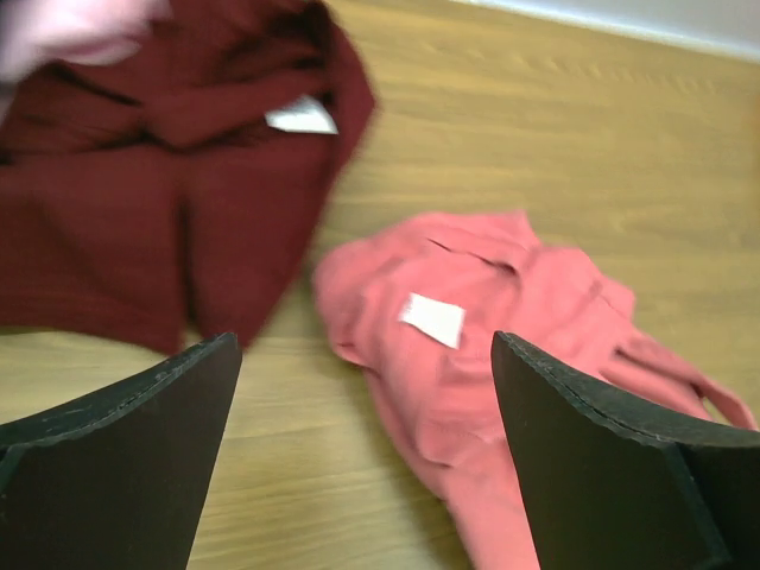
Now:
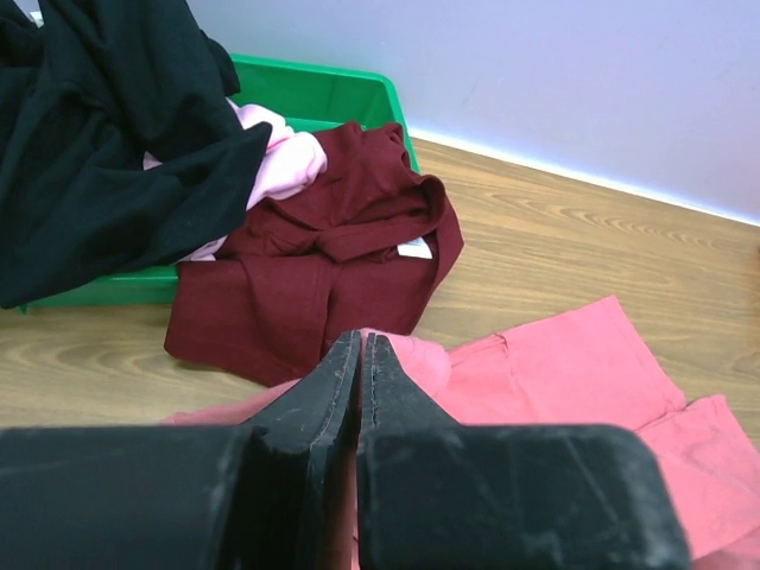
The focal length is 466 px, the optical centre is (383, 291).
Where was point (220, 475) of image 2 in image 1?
on the gripper
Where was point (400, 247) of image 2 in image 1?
[276, 118]
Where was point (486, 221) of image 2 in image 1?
[424, 81]
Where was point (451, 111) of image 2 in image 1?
out of view
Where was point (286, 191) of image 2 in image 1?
[95, 50]
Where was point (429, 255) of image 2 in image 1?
[330, 128]
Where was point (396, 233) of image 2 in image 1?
[263, 96]
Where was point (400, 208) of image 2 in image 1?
[276, 59]
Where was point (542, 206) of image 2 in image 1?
[499, 55]
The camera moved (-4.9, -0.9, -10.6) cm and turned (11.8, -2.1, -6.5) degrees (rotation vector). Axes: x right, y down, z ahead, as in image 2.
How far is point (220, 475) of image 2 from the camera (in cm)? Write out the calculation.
Match in image 1: it moves with the camera, so can't triangulate
Depth: about 3.6 cm
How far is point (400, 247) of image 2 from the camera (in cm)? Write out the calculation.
Match in image 1: (276, 118)
Lens distortion: small
Corrected for the turn = (276, 118) rotated by (-11.8, 2.1, 6.5) degrees = (313, 212)
Shift in x = 313 - 400 = -87 px
Pixels from centre = 313 - 383 = -70 px
Depth = (focal length * move right - pixels from centre * move ahead) / shift = (466 * (-4.9) - (-70) * (-10.6)) / (-87) = (-2283.4 - 742) / (-87) = -3025.4 / (-87) = 34.8 cm
